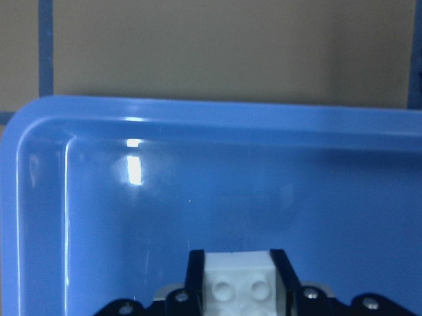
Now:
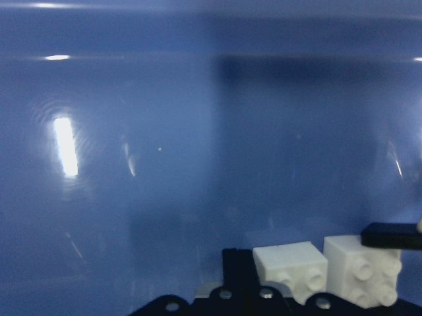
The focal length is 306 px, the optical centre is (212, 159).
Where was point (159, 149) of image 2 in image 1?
[189, 200]
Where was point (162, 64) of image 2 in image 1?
[197, 146]
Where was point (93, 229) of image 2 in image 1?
[139, 253]
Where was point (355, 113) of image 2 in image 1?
[341, 190]
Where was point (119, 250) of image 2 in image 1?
[155, 271]
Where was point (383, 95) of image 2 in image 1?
[365, 178]
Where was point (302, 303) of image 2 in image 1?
on the gripper
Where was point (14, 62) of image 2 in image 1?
[107, 140]
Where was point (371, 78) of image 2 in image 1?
[355, 164]
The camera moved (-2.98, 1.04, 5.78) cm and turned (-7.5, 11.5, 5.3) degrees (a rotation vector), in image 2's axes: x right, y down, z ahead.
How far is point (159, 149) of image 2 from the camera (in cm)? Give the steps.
In image 1: (189, 200)
Lens distortion: small
Without the rotation = (189, 200) rotated by (7.5, -11.5, -5.3) degrees = (128, 165)
Parallax in x = 128 - 159 = -31 px
Pixels from centre = 128 - 212 = -84 px
Depth = (focal length · move right - pixels from centre · move ahead) / parallax = (306 · (-2.98) - (-84) · 5.78) / (-31) = (-911.88 - (-485.52)) / (-31) = -426.36 / (-31) = 13.8 cm
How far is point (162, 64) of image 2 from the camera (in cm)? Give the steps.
In image 1: (197, 146)
Lens distortion: small
Without the rotation = (197, 146) rotated by (7.5, -11.5, -5.3) degrees = (130, 109)
Parallax in y = 109 - 64 = 45 px
Pixels from centre = 109 - 159 = -50 px
Depth = (focal length · move down - pixels from centre · move ahead) / parallax = (306 · 1.04 - (-50) · 5.78) / 45 = (318.24 - (-289)) / 45 = 607.24 / 45 = 13.5 cm
